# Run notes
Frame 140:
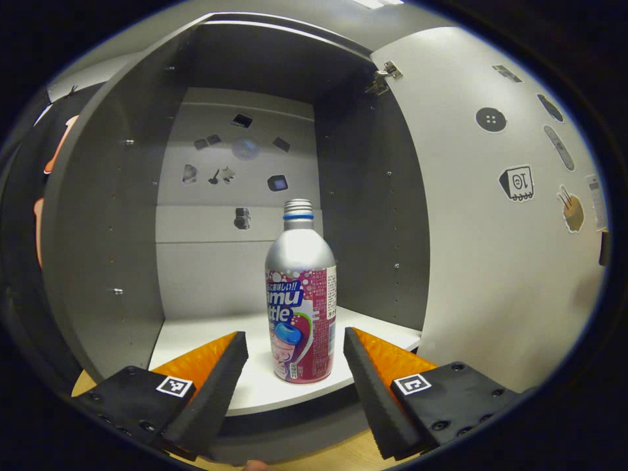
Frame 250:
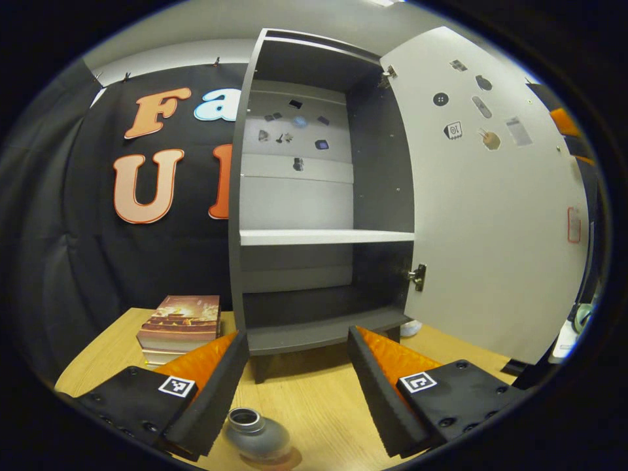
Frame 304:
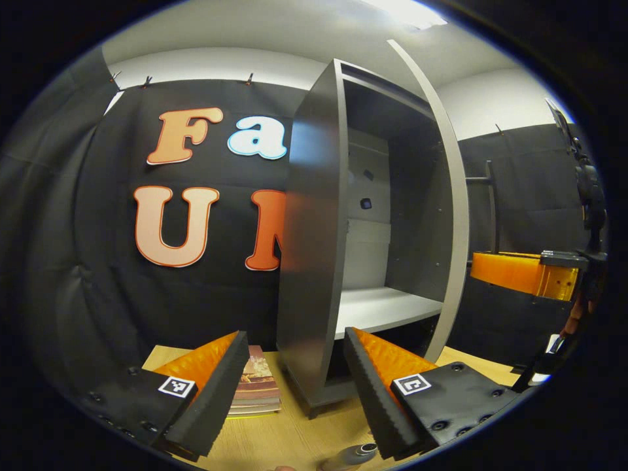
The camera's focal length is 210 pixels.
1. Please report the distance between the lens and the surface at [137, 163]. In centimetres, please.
Roughly 53.1 cm from the viewpoint.
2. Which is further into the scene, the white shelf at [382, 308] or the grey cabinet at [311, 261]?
The white shelf lies farther out.
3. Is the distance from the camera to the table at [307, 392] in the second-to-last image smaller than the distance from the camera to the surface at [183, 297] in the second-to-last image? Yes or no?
Yes
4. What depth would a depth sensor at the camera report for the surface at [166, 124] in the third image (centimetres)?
I'd estimate 56.8 cm.
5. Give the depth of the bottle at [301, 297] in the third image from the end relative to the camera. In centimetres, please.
About 16.3 cm.
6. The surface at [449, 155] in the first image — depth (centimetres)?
Maybe 20.7 cm.
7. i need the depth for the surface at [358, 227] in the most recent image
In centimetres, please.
It's roughly 64.5 cm from the lens.
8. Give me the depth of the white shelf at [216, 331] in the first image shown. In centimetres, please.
The white shelf at [216, 331] in the first image shown sits about 28.7 cm away.
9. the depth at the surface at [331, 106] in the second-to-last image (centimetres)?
It's 63.5 cm away.
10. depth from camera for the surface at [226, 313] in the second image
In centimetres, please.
65.8 cm.
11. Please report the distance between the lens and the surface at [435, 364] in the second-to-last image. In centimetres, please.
Roughly 8.1 cm from the viewpoint.
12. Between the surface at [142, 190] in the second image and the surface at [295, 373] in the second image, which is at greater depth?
My answer is the surface at [142, 190] in the second image.
